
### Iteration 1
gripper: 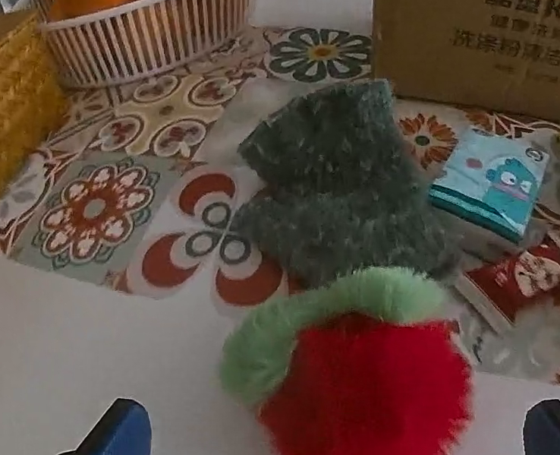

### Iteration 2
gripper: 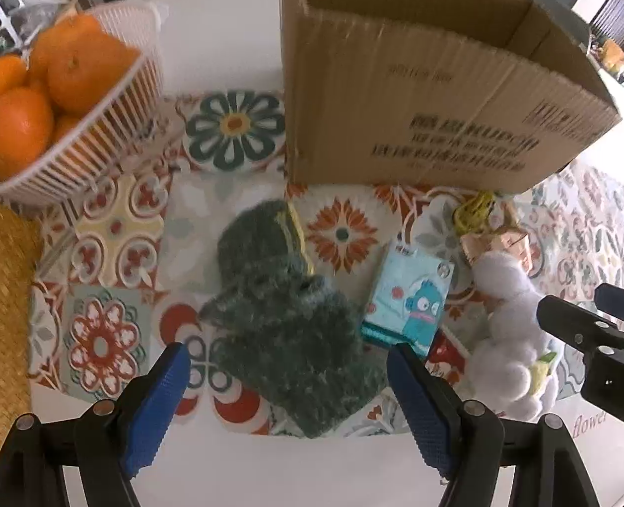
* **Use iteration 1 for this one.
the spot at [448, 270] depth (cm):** 19.7
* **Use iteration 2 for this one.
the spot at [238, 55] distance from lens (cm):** 27.4
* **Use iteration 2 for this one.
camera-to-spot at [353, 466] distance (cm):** 18.4
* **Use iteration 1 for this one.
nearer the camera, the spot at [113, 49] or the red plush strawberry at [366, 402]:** red plush strawberry at [366, 402]
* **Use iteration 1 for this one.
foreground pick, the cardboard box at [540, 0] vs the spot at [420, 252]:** spot at [420, 252]
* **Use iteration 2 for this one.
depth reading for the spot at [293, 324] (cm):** 18.8
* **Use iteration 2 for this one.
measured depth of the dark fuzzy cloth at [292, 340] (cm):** 18.7
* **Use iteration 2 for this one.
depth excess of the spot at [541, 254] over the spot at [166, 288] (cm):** 3.4
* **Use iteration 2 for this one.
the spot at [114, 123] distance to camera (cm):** 19.2
